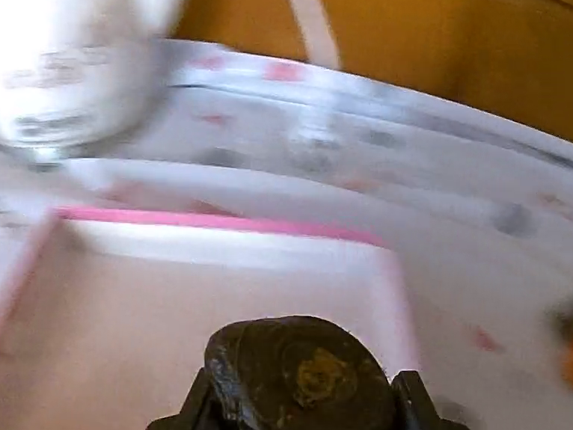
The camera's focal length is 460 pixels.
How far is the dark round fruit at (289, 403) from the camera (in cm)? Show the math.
Physical size ≈ 4.0 cm
Edge pixels: (220, 410), (394, 394)
Size in pixels = √((394 − 220)² + (410 − 394)²) = 175 px
Depth = focal length × physical size / size in pixels = 460 × 4.0 / 175 = 10.5 cm
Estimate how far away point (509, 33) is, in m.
0.371
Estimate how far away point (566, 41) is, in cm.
36.2
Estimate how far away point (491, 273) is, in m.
0.283
